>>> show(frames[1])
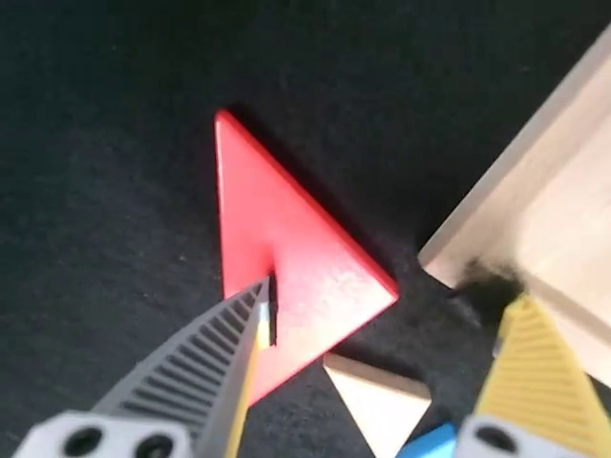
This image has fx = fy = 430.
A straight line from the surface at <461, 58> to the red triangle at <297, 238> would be 58 millimetres long.
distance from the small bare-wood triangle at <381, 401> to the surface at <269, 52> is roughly 101 millimetres
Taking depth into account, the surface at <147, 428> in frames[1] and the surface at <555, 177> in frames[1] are 100 millimetres apart.
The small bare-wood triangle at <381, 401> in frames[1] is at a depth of 128 millimetres.
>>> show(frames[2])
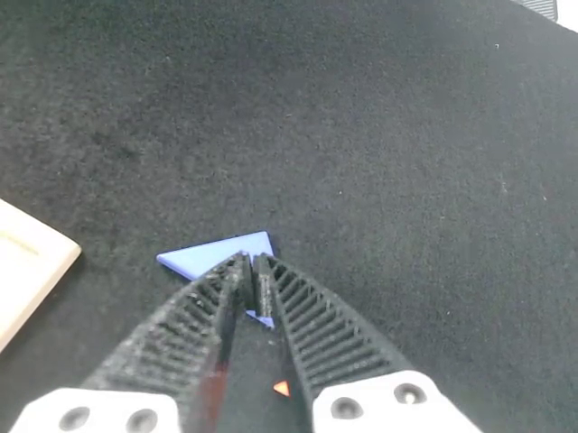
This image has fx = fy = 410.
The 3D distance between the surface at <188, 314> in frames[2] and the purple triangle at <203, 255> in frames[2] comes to 73 millimetres.
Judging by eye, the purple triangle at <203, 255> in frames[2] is 174 millimetres from the camera.
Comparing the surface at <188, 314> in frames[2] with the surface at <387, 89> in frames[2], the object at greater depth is the surface at <387, 89> in frames[2].
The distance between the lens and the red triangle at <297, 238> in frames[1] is 115 millimetres.
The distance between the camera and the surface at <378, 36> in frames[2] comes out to 258 millimetres.
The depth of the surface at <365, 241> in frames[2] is 202 millimetres.
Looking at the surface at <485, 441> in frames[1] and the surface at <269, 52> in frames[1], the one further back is the surface at <269, 52> in frames[1].
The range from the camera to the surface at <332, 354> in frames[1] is 132 millimetres.
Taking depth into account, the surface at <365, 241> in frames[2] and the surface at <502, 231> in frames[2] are 80 millimetres apart.
